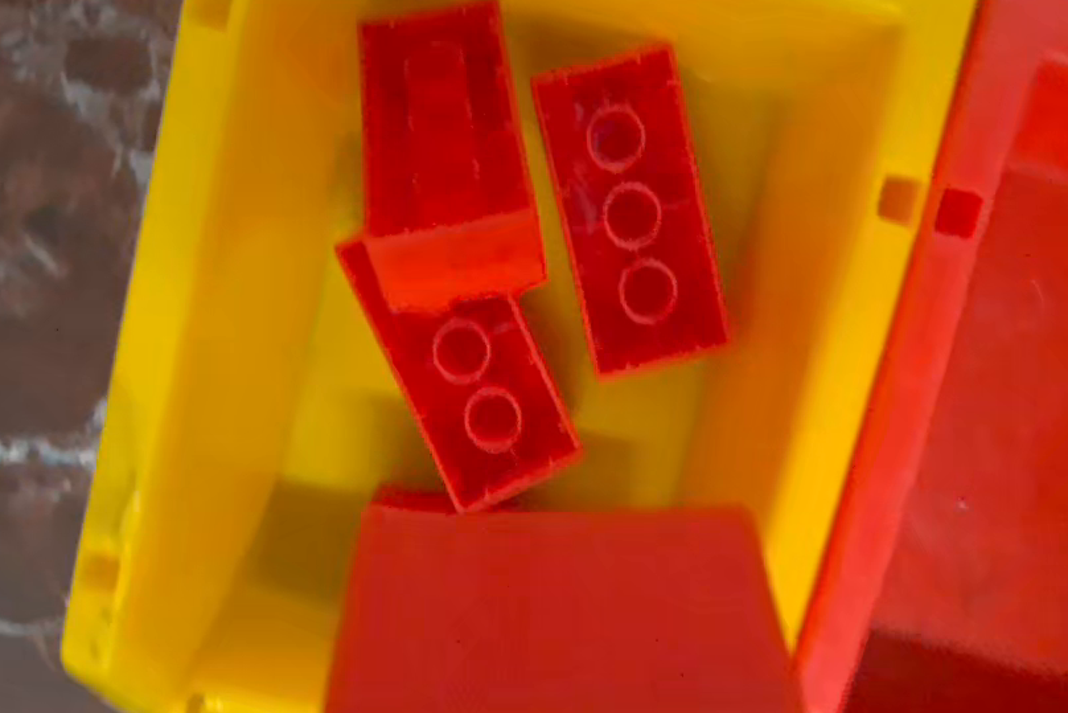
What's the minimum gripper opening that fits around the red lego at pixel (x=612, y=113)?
3.1 centimeters
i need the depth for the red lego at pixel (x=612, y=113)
19.4 centimeters
